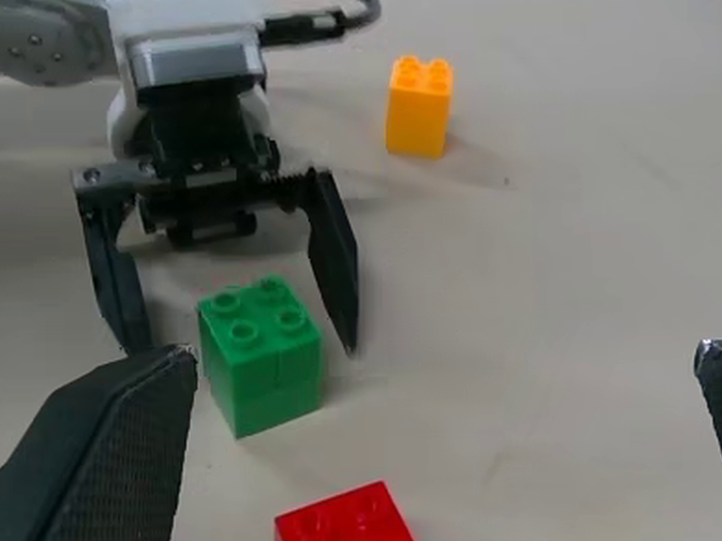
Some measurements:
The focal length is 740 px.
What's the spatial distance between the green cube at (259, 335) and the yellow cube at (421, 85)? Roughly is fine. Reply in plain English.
~18 cm
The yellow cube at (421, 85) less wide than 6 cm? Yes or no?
yes
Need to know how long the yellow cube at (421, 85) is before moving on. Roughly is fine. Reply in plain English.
Somewhere around 4 cm.
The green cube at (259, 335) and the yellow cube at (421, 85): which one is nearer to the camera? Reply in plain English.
Closer: the green cube
